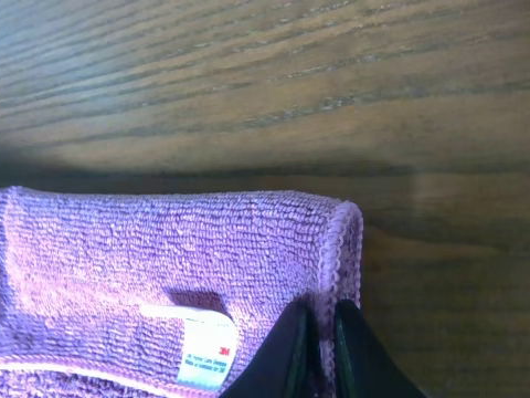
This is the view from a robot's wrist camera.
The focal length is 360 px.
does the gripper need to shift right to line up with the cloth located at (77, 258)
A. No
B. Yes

A

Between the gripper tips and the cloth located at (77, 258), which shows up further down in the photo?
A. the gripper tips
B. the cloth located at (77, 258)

A

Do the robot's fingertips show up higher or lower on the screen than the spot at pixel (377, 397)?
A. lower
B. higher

B

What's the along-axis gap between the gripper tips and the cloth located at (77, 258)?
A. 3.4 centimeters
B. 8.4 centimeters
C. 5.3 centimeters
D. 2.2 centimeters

A

